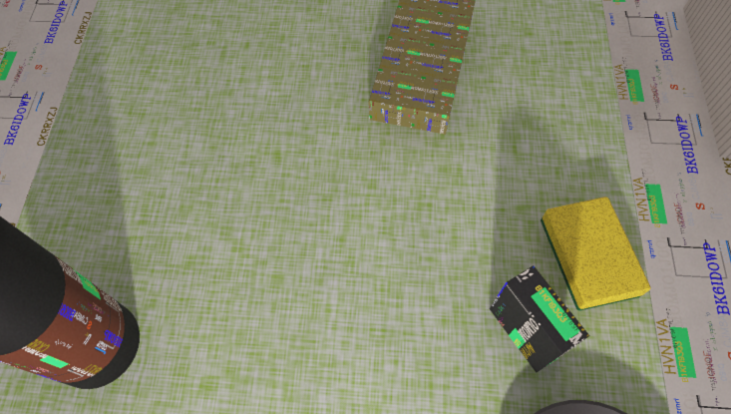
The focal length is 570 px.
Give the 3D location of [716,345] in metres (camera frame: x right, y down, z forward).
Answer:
(0.789, 0.312, 1.319)

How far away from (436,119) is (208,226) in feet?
0.914

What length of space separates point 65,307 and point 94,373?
0.112 meters

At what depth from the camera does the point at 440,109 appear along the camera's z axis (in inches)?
25.10

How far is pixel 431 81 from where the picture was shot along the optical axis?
0.655 m

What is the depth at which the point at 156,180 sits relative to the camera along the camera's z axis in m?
0.645

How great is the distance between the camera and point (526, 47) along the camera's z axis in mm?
721

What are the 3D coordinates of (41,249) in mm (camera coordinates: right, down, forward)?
(-238, 31, 411)

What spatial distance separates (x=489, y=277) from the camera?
0.589 meters

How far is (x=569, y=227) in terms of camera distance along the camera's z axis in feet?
1.918

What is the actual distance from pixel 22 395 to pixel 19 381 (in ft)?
0.048

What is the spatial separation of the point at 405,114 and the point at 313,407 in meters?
0.328

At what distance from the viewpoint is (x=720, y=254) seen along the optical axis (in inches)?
55.69

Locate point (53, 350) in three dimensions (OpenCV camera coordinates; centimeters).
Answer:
(-24.3, 11.2, 43.5)

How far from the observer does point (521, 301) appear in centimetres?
49.3

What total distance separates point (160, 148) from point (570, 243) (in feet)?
1.530

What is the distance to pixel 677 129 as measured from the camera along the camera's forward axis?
157.5 cm
